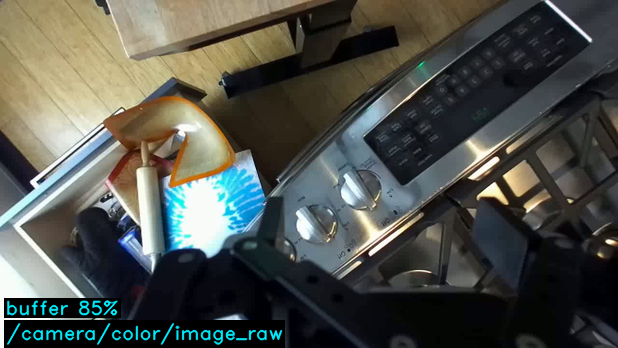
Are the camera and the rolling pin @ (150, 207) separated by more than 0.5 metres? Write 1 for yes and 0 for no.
1
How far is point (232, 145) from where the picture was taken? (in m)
1.003 metres
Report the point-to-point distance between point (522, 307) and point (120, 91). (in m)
1.573 metres
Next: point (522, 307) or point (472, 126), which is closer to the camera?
Point (522, 307)
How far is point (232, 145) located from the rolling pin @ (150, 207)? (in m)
0.342 metres
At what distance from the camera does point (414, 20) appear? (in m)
1.300 metres
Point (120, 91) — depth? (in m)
1.389 metres
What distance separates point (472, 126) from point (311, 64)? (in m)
0.842 metres
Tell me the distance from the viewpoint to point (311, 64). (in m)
1.198 metres
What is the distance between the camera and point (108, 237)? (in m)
1.113 metres
